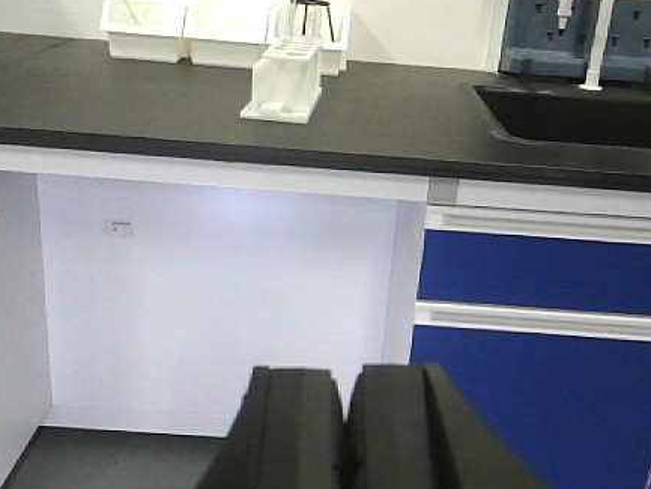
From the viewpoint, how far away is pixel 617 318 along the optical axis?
104.3 cm

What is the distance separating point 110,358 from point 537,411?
828 millimetres

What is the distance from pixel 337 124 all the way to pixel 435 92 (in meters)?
0.336

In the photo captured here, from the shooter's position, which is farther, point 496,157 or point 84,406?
point 84,406

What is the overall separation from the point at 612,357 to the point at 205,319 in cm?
74.4

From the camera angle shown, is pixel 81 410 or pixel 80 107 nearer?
pixel 80 107

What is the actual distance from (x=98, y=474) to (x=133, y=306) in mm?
320

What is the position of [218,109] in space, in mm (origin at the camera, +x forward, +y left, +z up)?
(1106, 158, 201)

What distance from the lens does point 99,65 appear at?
4.478 ft

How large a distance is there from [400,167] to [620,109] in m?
0.692

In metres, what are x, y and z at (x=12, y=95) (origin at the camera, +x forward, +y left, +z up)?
(1.102, 0.456, 0.218)

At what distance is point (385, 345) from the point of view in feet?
4.565

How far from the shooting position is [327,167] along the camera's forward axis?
3.125ft

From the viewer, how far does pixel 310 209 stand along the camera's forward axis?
4.450 feet

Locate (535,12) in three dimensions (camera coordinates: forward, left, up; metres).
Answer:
(1.549, -0.442, 0.487)

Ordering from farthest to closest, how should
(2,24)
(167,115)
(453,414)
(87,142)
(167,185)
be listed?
(2,24)
(167,185)
(167,115)
(87,142)
(453,414)

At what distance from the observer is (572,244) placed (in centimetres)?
100.2

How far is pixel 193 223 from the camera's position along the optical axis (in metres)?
1.372

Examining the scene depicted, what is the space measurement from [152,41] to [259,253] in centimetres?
45.3

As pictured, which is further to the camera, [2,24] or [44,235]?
[2,24]

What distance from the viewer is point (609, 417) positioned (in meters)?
1.096

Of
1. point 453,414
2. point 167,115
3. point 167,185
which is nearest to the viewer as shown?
point 453,414

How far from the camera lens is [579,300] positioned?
103.3cm
